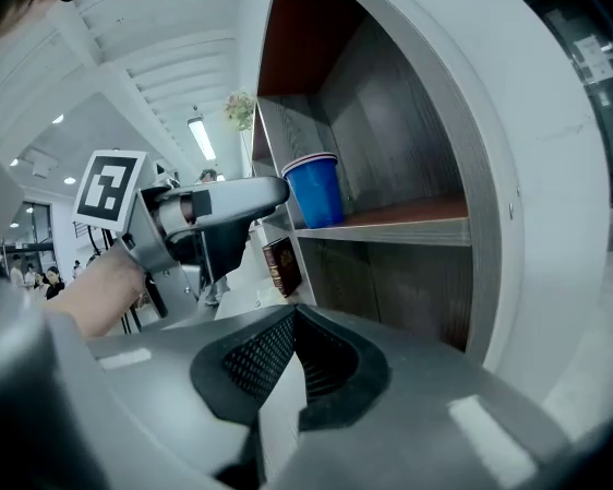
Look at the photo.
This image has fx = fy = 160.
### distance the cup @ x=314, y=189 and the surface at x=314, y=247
approximately 13 cm

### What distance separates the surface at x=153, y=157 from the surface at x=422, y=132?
approximately 466 cm

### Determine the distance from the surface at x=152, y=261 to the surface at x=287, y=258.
approximately 62 cm

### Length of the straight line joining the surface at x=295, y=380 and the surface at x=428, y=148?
approximately 44 cm

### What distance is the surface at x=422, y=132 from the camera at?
approximately 14 cm

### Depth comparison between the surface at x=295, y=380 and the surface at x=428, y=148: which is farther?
the surface at x=295, y=380

